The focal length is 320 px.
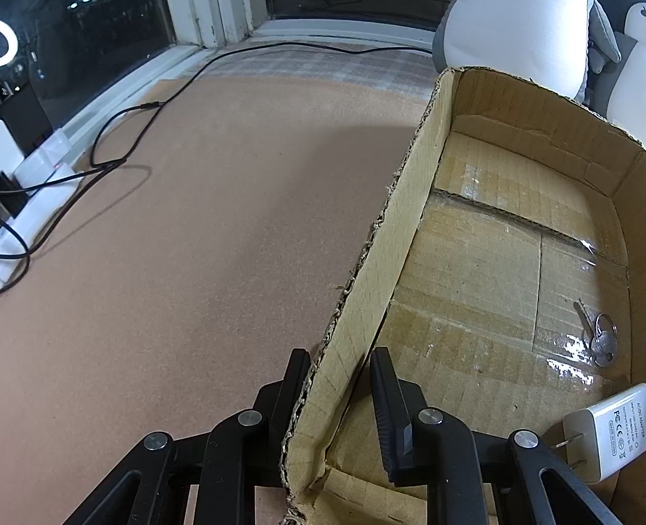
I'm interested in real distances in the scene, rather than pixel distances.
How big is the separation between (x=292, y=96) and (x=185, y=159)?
119 millimetres

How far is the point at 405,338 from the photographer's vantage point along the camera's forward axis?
0.133 m

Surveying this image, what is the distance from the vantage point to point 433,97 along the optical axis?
141 mm

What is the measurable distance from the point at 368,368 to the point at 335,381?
0.134 feet

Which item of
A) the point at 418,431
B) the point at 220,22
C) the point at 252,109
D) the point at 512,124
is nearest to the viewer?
the point at 418,431

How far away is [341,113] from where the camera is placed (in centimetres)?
24.6

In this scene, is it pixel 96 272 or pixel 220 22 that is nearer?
pixel 96 272

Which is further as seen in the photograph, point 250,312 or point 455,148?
point 455,148

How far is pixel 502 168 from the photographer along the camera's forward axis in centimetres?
19.2

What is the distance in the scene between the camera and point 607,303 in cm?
13.0

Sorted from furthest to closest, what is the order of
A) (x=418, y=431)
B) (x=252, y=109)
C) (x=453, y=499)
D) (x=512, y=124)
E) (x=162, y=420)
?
(x=252, y=109) > (x=512, y=124) > (x=162, y=420) > (x=418, y=431) > (x=453, y=499)

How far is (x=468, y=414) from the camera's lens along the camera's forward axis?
0.111m

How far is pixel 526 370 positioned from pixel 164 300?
0.190 meters

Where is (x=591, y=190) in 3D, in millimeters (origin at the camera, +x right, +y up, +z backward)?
(216, 63, -181)

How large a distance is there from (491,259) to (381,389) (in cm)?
10.5

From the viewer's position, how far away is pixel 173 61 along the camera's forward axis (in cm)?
35.9

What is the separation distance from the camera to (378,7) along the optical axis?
1.137ft

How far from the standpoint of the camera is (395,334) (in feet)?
0.441

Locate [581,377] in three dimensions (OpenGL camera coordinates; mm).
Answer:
(130, -57, -111)

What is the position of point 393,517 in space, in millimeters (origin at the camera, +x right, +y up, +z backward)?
(25, -95, -87)

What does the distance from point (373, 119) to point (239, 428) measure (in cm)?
24.0

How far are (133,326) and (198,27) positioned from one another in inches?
18.35
